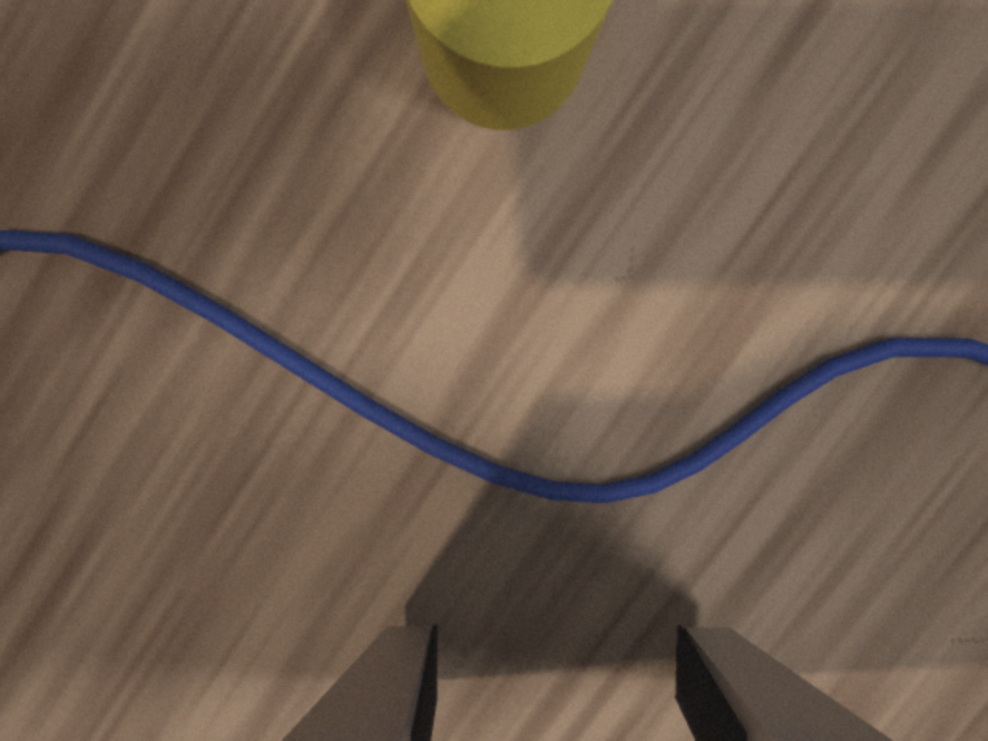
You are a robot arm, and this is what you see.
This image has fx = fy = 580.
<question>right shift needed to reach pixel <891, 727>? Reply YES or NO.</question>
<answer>YES</answer>
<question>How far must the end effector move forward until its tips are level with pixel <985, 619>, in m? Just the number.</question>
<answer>0.005</answer>
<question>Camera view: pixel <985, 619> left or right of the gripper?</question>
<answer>right</answer>
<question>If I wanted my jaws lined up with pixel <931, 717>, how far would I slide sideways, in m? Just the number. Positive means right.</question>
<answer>0.065</answer>
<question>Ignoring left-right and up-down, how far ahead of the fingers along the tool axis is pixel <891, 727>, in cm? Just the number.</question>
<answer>0.6</answer>
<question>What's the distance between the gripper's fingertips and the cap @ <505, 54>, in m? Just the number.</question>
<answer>0.087</answer>
